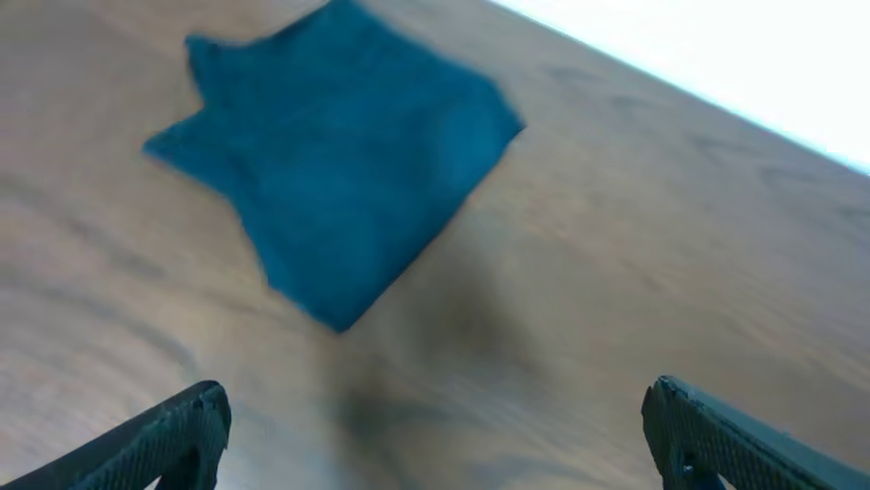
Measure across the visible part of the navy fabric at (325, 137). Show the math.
Actual size: about 25.9 cm
Edges: (205, 37), (438, 231)
Apparent size = sqrt((438 - 205)^2 + (231 - 37)^2) = 303 px
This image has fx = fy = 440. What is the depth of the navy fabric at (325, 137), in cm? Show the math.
Depth = focal length * actual size / apparent size = 440 * 25.9 / 303 = 37.6 cm
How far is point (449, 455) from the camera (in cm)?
30.2
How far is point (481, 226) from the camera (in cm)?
40.9
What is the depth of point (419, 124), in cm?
39.7
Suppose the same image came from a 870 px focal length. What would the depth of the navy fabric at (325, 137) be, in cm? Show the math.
Depth = focal length * actual size / apparent size = 870 * 25.9 / 303 = 74.4 cm
